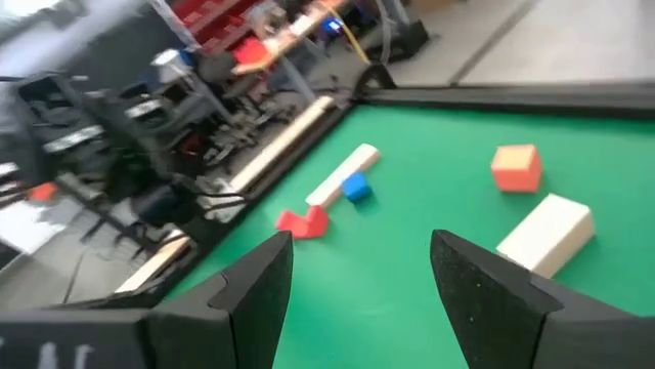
**Question:** In this image, is the small orange-pink cube @ [517, 162] narrower than 3 inches?
**Answer:** Yes

